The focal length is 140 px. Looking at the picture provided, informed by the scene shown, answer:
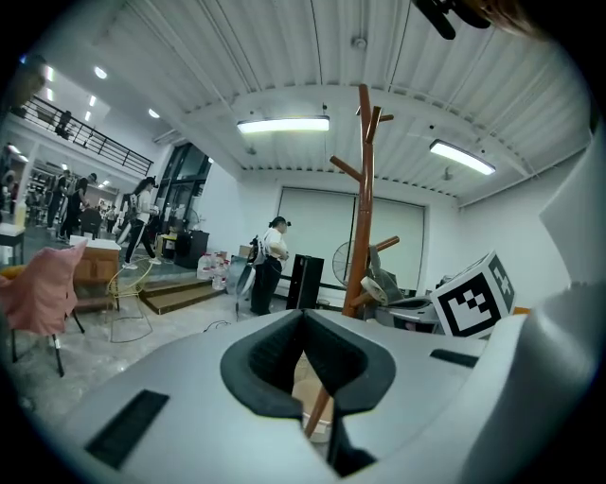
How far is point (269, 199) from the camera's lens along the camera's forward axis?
3.56 metres

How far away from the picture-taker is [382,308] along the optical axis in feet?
0.70

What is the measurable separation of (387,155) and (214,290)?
430.1 centimetres

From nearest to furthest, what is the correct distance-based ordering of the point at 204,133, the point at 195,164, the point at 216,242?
the point at 204,133
the point at 216,242
the point at 195,164

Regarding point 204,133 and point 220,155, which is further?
point 220,155

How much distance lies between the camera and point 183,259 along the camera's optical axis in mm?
2873

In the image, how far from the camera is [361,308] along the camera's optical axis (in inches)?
11.48

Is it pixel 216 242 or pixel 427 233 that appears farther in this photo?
pixel 216 242

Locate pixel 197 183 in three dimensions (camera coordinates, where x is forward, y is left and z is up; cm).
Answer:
(433.4, 386.7, 210.8)

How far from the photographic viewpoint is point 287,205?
3.69m

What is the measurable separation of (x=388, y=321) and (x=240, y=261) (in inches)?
116.52

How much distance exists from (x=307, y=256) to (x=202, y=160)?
5533 mm

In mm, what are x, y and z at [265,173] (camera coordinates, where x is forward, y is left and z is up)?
(3604, 1025, 1846)

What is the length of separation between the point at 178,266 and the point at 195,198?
2.55m

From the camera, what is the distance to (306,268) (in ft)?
7.82

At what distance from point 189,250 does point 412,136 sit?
192.24 inches

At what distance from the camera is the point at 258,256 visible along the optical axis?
6.783 ft

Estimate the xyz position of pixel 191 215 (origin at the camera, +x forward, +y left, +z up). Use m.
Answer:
(4.004, 3.688, 0.874)

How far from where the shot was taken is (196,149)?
178.90 inches

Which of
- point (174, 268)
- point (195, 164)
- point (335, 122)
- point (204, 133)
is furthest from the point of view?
point (195, 164)

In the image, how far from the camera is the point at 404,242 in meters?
3.18

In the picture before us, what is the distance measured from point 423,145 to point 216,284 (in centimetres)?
464.4

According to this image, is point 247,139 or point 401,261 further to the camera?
point 401,261
